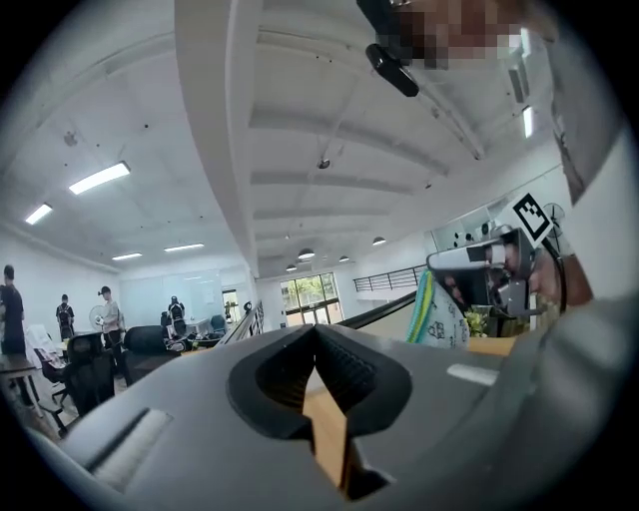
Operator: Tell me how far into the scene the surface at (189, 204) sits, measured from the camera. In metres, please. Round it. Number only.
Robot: 3.1
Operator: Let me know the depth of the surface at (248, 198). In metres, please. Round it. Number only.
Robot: 3.6
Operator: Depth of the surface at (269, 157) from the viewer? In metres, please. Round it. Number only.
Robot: 2.7
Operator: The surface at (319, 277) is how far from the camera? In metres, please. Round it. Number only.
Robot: 7.9
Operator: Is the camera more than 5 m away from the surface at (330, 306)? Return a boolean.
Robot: True
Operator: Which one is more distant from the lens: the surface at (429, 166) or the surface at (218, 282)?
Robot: surface at (218, 282)
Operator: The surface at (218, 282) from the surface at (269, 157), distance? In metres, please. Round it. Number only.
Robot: 4.3
